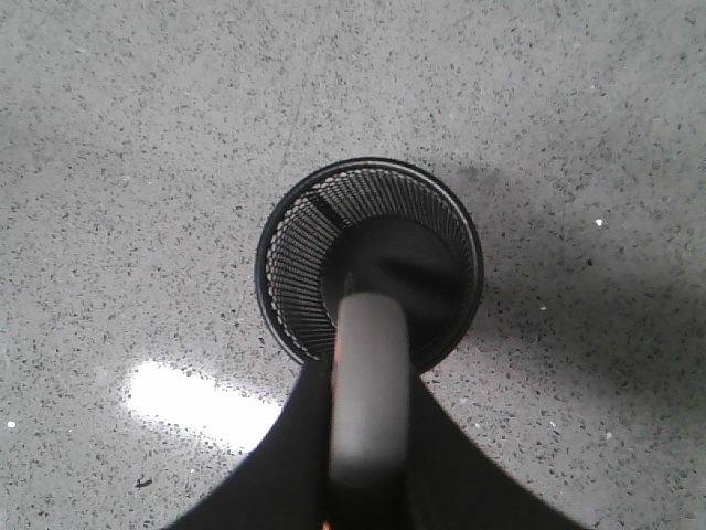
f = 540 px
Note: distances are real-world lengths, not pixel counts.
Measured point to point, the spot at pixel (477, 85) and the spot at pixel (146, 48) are 21.0 centimetres apart.
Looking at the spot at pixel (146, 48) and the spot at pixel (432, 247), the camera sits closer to the spot at pixel (432, 247).
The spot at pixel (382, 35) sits 32.5 centimetres from the camera.
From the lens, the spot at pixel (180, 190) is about 32.9 centimetres away.
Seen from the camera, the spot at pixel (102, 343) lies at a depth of 32.2 centimetres.
